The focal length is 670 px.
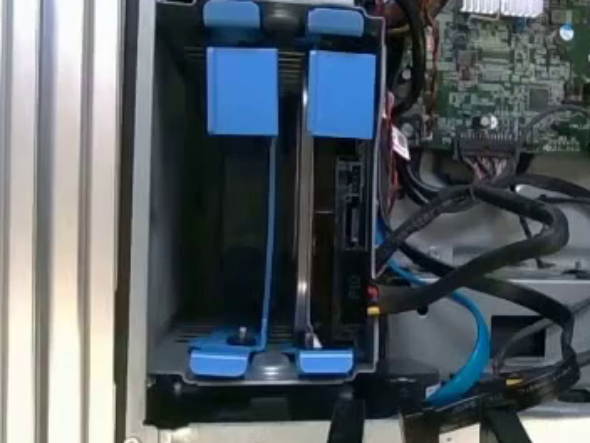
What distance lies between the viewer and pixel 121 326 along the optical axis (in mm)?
189

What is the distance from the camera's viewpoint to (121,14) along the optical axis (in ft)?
1.17

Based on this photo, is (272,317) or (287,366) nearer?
(287,366)

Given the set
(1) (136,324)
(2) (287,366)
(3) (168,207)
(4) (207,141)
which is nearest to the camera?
(1) (136,324)

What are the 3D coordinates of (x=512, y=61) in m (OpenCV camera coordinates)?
(0.115, -0.085, 0.341)

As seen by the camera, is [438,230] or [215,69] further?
[438,230]

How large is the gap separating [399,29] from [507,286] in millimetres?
122

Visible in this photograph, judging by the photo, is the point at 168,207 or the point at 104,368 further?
the point at 104,368

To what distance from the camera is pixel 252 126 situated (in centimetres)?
20.2

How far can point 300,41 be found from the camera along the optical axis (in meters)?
0.21

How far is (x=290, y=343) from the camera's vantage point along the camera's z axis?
0.754ft

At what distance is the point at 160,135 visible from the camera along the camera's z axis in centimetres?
20.9

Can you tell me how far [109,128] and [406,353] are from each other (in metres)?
0.20

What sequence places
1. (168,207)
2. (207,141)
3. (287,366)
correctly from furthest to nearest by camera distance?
1. (207,141)
2. (168,207)
3. (287,366)

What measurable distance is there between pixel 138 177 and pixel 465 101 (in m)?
0.21

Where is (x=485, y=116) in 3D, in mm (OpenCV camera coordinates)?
(97, -54, 332)

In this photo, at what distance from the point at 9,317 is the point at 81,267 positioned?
0.136 feet

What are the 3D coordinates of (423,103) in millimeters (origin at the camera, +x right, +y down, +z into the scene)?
(66, -61, 338)

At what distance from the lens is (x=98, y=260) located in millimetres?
349

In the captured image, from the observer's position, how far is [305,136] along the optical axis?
0.21m

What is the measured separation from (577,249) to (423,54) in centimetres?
15.6

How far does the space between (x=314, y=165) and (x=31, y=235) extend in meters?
0.20

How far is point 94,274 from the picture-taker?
34.9cm
